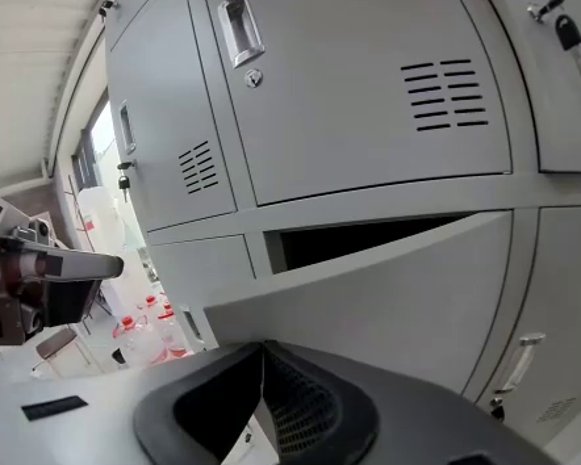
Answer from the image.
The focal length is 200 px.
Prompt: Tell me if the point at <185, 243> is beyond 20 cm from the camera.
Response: yes

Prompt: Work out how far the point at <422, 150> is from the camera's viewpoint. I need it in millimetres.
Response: Approximately 151 mm.

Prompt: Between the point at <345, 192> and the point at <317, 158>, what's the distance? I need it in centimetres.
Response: ~4.2 cm

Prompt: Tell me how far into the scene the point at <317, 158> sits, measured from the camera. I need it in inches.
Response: The camera is 7.4 in from the point at <317, 158>.

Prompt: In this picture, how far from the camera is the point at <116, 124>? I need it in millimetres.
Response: 296 mm.

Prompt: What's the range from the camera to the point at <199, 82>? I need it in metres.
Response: Somewhere near 0.206 m.

